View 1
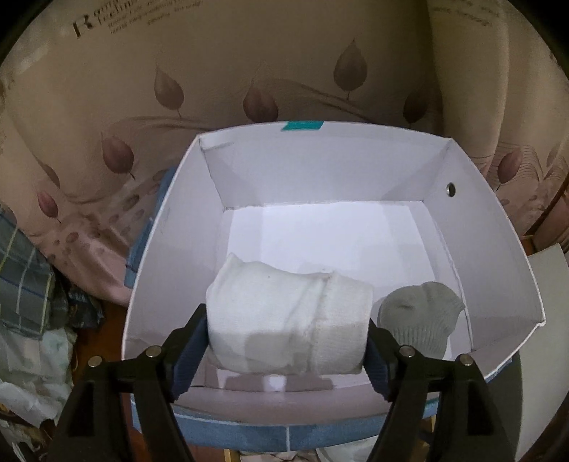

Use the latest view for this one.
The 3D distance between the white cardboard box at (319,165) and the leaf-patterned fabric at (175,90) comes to 281 millimeters.
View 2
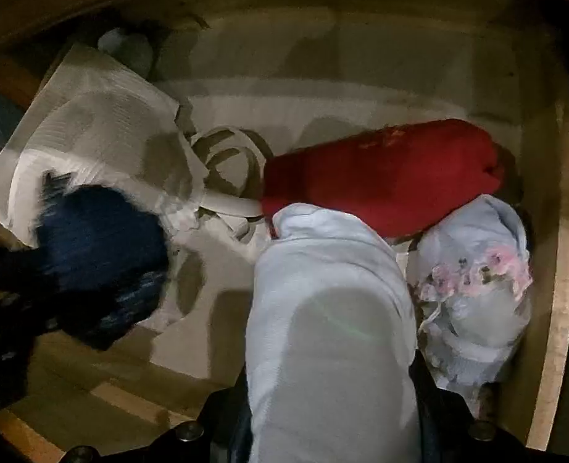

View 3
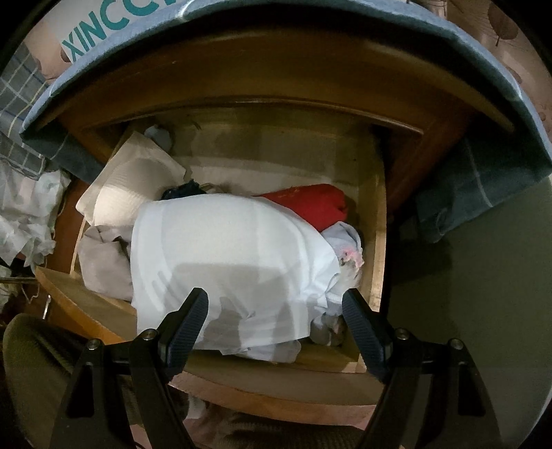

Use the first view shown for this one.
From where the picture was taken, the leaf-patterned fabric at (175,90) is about 288 millimeters away.
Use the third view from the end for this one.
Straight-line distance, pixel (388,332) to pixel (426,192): 261 millimeters.
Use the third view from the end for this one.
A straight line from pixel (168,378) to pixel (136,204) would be 465 millimeters long.
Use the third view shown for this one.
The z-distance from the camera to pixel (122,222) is 204 millimeters.
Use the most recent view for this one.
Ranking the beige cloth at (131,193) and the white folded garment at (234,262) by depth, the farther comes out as the beige cloth.
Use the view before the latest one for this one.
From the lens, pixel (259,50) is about 277 millimeters away.
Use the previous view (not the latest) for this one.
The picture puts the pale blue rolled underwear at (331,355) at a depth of 98 millimeters.
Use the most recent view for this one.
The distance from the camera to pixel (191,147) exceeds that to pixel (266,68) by 196 millimeters.
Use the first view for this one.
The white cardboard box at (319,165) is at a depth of 247 millimeters.
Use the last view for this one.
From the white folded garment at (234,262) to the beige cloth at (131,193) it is 168 millimeters.
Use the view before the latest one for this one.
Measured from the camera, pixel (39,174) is 217 millimeters away.
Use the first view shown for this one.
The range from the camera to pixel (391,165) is 242 millimeters.
